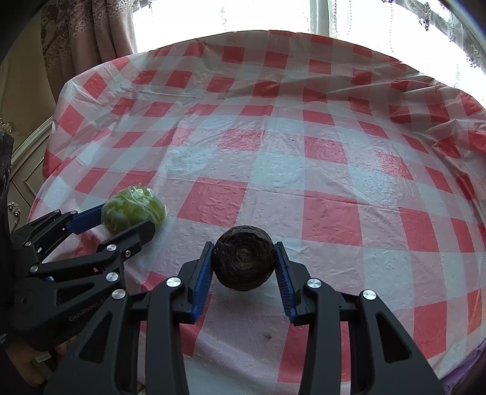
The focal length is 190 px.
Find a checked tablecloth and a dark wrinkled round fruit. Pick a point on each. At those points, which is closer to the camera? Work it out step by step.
Checked tablecloth: pixel (304, 152), depth: about 22.2 cm
Dark wrinkled round fruit: pixel (244, 258), depth: about 10.4 cm
Comparison: 10.4 < 22.2
Closer to the camera: dark wrinkled round fruit
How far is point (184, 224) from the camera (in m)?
0.16
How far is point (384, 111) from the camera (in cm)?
31.9
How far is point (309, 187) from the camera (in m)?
0.18
